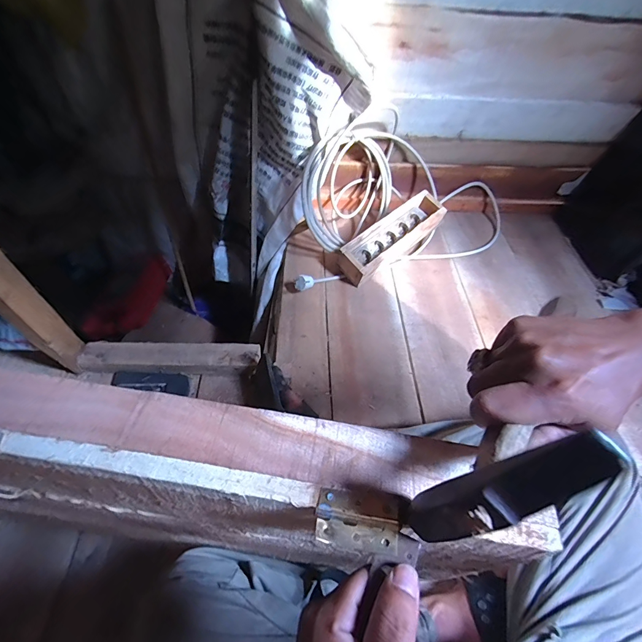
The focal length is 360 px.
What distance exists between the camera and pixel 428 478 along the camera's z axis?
0.801 ft

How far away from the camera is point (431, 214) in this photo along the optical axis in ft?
2.947

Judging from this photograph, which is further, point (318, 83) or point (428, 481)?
point (318, 83)

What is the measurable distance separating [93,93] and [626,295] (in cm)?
135.5

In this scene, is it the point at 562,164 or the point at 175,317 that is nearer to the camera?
the point at 562,164

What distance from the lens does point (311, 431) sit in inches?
10.27

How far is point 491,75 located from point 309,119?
422mm

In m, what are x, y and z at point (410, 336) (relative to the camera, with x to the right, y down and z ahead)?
(0.203, 0.034, 0.815)

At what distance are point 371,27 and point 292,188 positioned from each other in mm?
370

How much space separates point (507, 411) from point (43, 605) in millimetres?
684

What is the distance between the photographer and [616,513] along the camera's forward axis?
449 mm

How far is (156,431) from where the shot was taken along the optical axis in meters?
0.252

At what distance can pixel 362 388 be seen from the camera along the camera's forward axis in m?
0.731

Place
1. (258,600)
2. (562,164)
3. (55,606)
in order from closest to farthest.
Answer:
(258,600) < (55,606) < (562,164)

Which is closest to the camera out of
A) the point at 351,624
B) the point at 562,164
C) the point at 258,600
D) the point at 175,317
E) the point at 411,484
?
the point at 351,624

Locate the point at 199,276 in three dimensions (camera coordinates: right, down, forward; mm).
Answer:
(-397, -146, 1174)

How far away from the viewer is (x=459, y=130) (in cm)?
91.5

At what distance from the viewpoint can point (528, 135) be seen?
88.1cm

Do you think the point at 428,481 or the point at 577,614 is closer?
the point at 428,481

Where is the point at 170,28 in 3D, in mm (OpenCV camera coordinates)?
(-302, -588, 721)

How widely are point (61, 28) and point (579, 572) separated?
4.162 ft

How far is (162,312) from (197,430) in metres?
1.106

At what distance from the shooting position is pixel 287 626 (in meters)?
0.376
